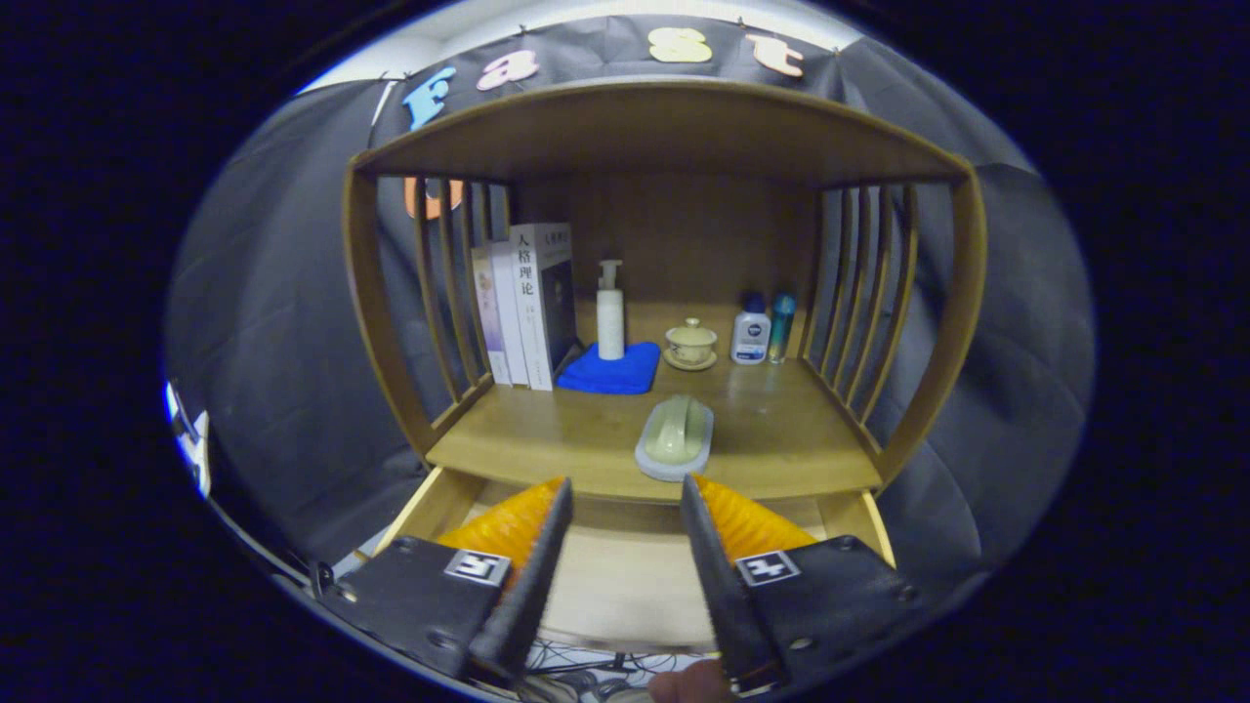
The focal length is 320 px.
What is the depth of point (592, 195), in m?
0.461
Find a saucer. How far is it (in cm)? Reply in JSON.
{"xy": [683, 366], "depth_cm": 49.9}
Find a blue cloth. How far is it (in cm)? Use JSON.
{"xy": [614, 371], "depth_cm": 47.1}
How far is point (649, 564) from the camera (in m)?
0.283
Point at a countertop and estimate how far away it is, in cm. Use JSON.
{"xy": [548, 445], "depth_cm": 33.8}
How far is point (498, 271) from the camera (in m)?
0.377
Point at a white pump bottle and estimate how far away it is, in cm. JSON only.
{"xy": [611, 315], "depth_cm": 50.8}
